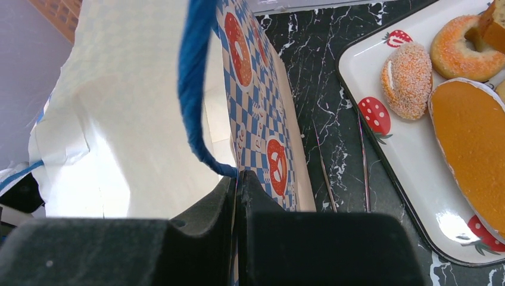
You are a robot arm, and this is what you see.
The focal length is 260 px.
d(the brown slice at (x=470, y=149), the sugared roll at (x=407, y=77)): 11.4 centimetres.
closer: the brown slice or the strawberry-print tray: The brown slice.
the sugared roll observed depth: 33.8 centimetres.
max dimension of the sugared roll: 10.8 centimetres.
